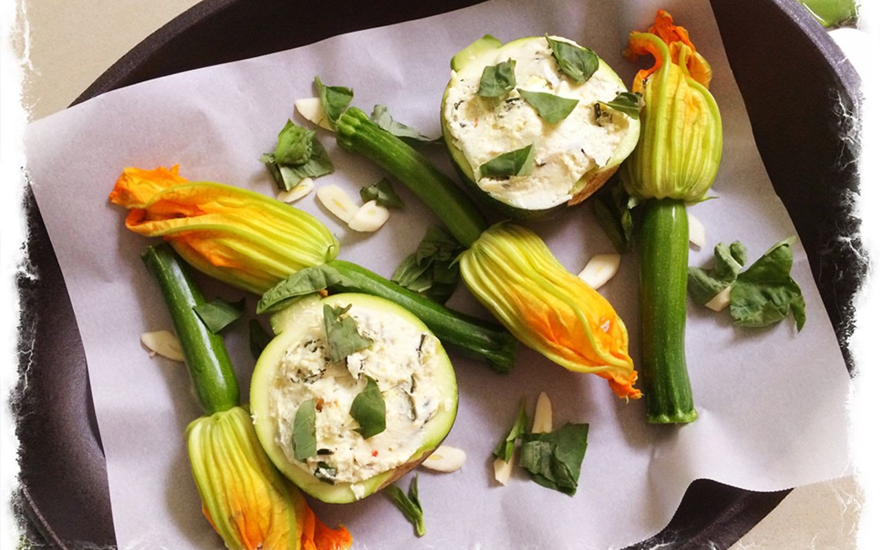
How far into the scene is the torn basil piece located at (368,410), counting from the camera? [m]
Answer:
I'd estimate 0.353 meters.
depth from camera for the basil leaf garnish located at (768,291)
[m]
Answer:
Close to 0.391 meters.
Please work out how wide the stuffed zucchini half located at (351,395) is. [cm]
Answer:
I'd say 7.3 centimeters.
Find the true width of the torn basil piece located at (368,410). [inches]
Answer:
Looks like 0.5 inches.
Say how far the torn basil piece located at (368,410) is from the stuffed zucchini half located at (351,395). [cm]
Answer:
Roughly 1.0 centimeters in a straight line.
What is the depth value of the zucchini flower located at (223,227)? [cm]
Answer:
It's about 37.7 centimeters away.
